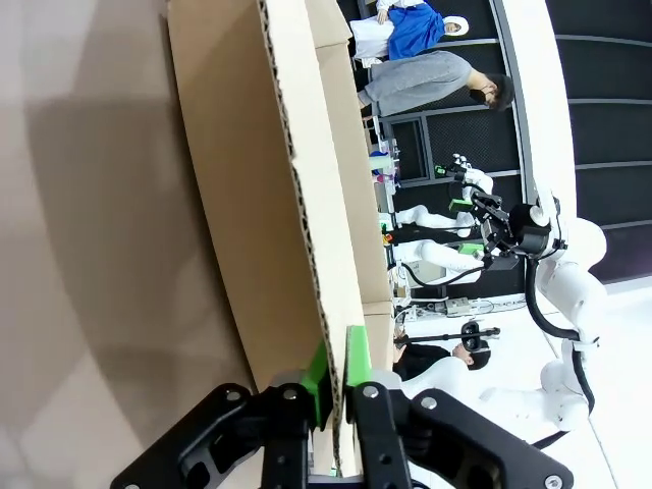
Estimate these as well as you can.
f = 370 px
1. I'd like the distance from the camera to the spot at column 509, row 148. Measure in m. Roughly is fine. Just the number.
4.11
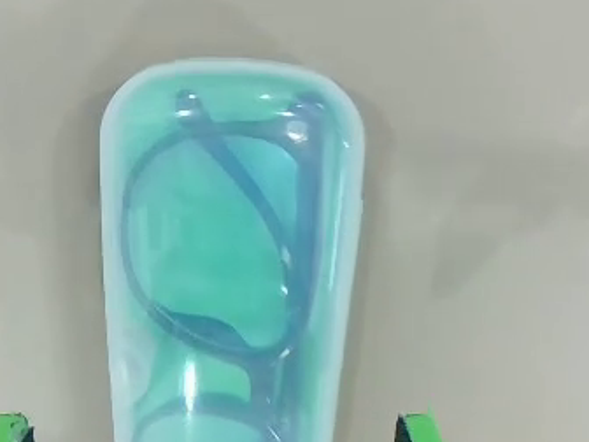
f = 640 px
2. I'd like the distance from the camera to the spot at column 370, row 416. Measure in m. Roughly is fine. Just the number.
0.20
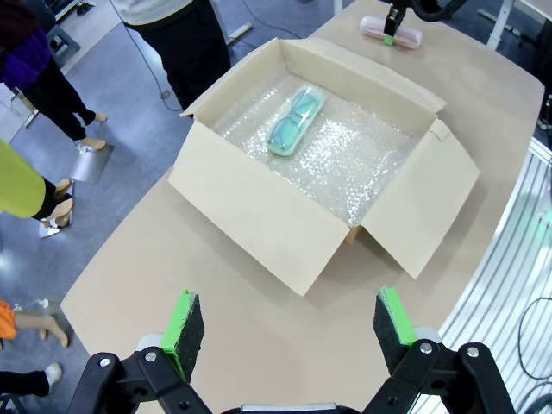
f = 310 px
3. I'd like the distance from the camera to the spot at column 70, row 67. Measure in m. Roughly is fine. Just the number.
2.51
